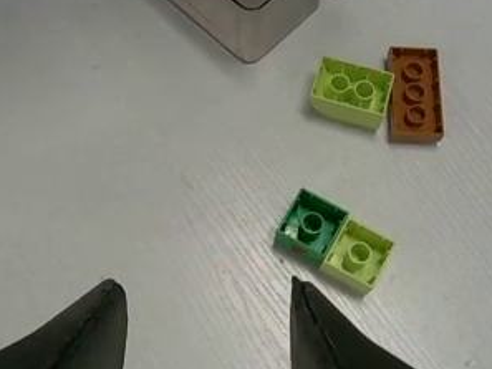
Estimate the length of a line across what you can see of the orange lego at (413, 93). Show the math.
Actual span ≈ 3.0 cm
Edges: (394, 94), (440, 93)
Span in pixels = √((440 - 394)² + (94 - 93)²) = 46 px
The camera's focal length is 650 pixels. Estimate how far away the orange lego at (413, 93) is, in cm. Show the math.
Distance from the camera = focal length × actual span / span in pixels = 650 × 3.0 / 46 = 42.4 cm
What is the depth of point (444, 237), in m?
0.397
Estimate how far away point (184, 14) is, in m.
0.444
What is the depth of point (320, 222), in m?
0.380
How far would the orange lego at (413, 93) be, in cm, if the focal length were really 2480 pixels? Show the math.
Distance from the camera = focal length × actual span / span in pixels = 2480 × 3.0 / 46 = 161.7 cm
